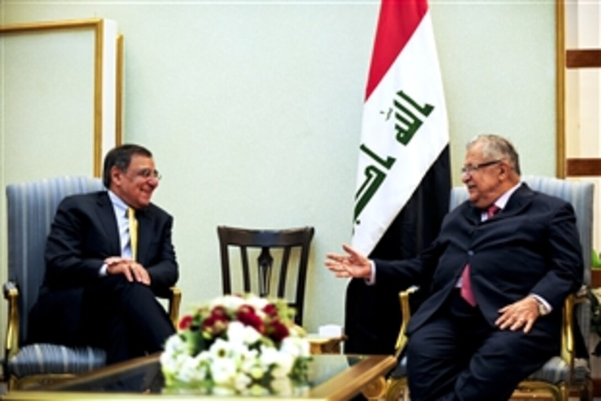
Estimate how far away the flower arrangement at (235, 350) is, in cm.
246.7
